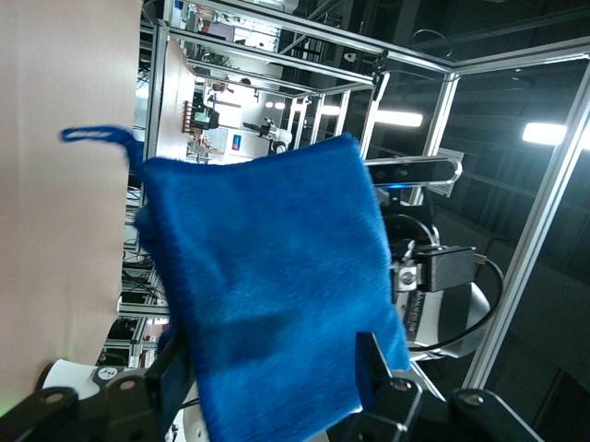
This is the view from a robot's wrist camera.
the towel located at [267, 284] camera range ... 15.7 centimeters
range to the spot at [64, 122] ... 66.2 centimeters
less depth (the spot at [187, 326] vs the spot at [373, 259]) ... the spot at [187, 326]
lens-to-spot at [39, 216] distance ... 61.5 centimeters
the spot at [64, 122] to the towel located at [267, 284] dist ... 69.5 centimeters
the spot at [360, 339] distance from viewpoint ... 14.5 centimeters
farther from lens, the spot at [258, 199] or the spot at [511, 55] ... the spot at [511, 55]
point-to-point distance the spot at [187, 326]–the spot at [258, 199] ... 6.2 centimeters
